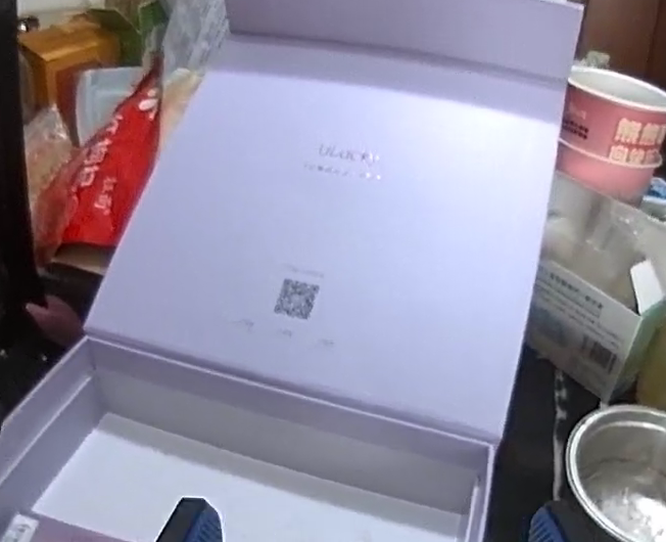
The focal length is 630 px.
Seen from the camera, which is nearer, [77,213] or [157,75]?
[77,213]

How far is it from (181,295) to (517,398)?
0.713ft

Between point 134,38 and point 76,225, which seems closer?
point 76,225

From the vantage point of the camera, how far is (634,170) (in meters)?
0.392

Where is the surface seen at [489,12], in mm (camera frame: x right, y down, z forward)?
(88, -152, 337)

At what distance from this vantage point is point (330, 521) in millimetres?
292

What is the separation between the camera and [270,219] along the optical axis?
332 mm

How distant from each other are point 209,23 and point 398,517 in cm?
39.2

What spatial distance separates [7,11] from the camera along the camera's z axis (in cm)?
30.5

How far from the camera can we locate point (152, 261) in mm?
332

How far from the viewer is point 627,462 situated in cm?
30.2

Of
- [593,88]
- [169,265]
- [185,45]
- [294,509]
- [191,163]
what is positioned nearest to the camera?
[294,509]

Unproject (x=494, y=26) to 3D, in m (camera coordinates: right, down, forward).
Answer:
(0.092, -0.146, 0.343)

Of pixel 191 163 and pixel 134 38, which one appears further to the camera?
pixel 134 38

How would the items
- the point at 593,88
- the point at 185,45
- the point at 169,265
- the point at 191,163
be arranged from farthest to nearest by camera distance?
the point at 185,45 → the point at 593,88 → the point at 191,163 → the point at 169,265

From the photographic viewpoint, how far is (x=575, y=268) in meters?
0.389

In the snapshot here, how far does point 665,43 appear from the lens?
319.3 cm

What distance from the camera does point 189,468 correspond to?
0.316m

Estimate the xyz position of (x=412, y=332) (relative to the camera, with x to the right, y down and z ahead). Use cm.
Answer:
(3.7, 2.9, 29.6)

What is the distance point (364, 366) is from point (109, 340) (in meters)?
0.135

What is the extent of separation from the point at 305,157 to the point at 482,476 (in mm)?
193

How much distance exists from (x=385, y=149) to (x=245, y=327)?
12.4 cm

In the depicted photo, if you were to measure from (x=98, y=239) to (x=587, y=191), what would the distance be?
12.01 inches
